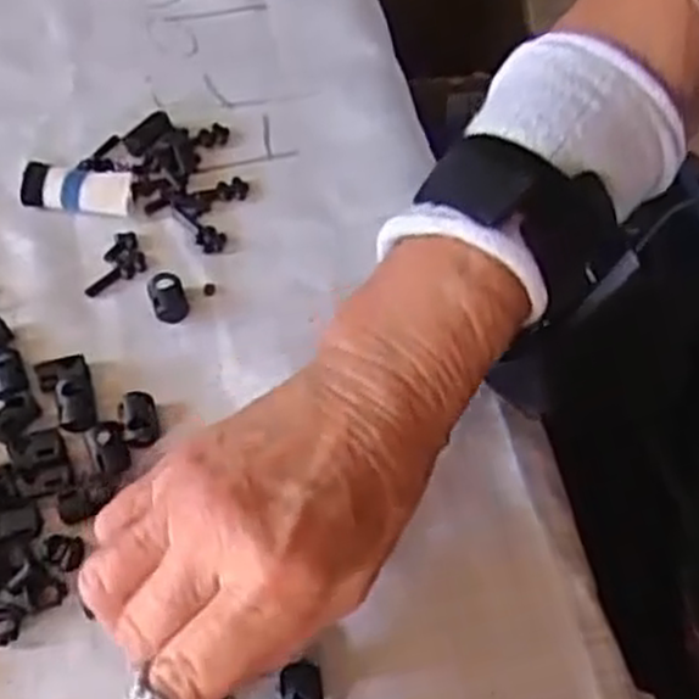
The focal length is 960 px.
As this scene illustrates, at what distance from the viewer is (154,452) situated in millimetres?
355

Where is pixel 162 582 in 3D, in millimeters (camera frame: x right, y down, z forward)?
(-53, 67, 272)

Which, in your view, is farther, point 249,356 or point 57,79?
point 57,79

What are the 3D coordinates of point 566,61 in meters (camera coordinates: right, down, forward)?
(0.071, -0.093, 0.318)

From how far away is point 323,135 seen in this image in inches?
17.02

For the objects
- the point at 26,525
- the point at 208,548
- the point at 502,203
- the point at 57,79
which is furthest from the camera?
the point at 57,79

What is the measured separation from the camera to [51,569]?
13.04 inches

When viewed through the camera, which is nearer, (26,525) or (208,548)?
(208,548)

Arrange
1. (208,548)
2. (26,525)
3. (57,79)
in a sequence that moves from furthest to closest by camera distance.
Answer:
(57,79) → (26,525) → (208,548)

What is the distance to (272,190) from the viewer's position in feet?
1.375

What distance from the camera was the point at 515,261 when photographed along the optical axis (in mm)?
302

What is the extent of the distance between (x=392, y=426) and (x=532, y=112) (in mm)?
114

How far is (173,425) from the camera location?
359 millimetres

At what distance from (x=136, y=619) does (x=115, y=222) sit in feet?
0.623

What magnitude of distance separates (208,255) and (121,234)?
0.125 feet

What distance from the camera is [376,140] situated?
0.430 metres

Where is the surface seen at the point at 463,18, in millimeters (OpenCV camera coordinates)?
(90, -261, 772)

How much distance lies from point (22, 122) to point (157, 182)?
7.4 centimetres

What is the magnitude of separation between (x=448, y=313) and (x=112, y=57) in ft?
0.818

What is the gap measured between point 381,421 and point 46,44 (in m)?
0.287

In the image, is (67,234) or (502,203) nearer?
(502,203)

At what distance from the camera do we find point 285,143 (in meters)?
0.431

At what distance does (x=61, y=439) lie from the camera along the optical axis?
35.1 cm
